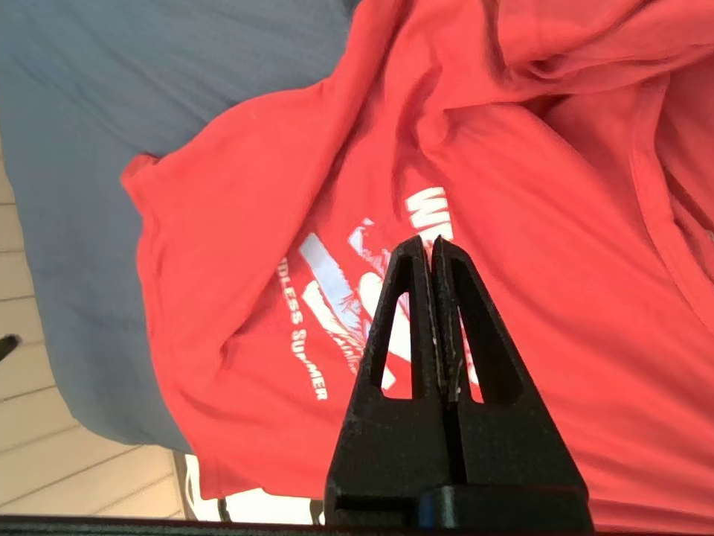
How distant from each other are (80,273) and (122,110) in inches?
8.43

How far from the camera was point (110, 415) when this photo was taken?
61.9 centimetres

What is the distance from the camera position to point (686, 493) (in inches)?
9.21

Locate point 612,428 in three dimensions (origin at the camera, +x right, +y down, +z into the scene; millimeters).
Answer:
(135, 85, 248)

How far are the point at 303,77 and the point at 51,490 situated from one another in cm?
133.1

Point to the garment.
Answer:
(578, 313)

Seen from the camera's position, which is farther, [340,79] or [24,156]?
[24,156]

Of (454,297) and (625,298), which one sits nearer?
(454,297)

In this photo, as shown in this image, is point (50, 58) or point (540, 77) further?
point (50, 58)

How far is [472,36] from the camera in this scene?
24.4cm

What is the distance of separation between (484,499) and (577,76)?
220 mm

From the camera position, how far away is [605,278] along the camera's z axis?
23.9cm

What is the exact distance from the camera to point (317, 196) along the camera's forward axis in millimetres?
346

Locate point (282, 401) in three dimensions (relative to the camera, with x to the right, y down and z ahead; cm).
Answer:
(-6.3, 11.3, 41.2)

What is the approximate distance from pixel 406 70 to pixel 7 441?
136.7 cm

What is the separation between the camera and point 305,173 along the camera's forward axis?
33.9cm

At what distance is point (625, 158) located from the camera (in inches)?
8.95

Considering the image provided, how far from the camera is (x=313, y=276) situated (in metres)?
0.371
